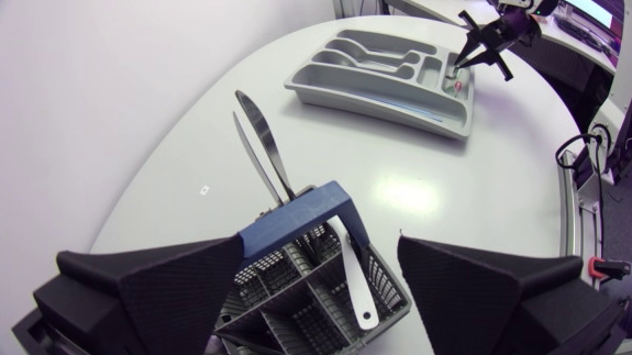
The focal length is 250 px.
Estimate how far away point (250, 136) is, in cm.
48.6
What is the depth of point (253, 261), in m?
0.12
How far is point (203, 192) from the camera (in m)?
0.43
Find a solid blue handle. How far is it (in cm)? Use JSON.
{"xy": [295, 221], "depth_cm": 12.5}
